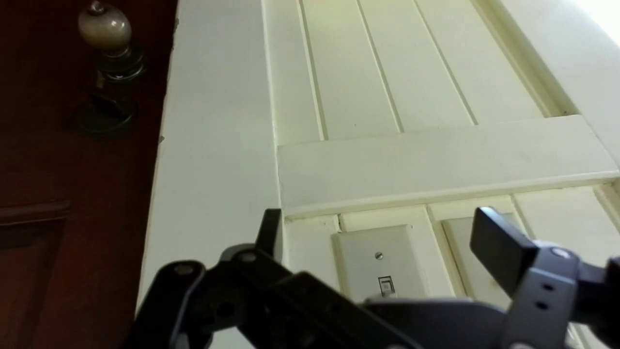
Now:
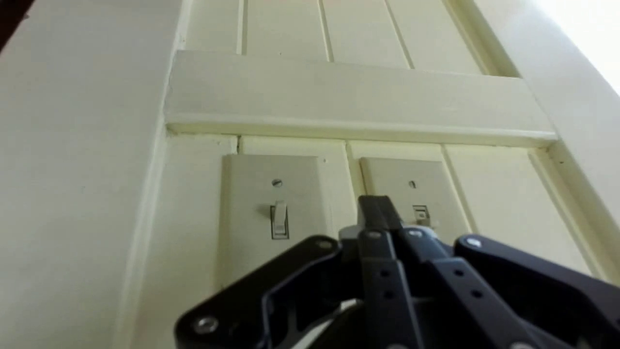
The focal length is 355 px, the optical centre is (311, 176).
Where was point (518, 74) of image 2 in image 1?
[576, 109]
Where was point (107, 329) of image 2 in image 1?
out of view
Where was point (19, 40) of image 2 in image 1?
[164, 162]
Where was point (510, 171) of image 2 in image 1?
[578, 212]
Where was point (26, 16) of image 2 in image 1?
[161, 138]
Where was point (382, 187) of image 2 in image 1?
[464, 246]
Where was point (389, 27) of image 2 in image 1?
[445, 77]
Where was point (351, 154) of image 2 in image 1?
[432, 216]
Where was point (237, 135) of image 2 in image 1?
[337, 214]
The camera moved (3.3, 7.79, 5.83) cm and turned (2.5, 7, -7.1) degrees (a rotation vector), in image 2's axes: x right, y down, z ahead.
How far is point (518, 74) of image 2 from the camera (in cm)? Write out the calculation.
Same point in image 1: (576, 109)
Lens distortion: small
With the camera's turn undone = (576, 109) rotated by (-2.5, -7, 7.1) degrees = (517, 157)
Parallax in y = 157 - 74 = 83 px
Pixels from centre = 157 - 176 = -19 px
Depth = (focal length * move down - pixels from centre * move ahead) / parallax = (355 * 7.79 - (-19) * 5.83) / 83 = (2765.45 - (-110.77)) / 83 = 2876.22 / 83 = 34.7 cm
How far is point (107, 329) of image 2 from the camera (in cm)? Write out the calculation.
Same point in image 1: out of view, so can't triangulate
Depth by eye ≈ 15.9 cm
